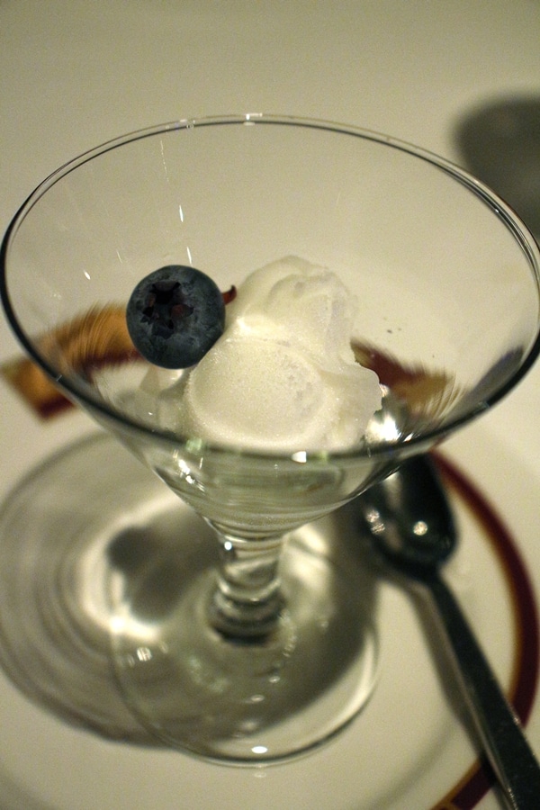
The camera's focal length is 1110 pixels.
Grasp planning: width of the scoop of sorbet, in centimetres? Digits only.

3.5

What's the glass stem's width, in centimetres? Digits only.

1.3

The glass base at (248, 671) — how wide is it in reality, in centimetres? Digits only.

5.1

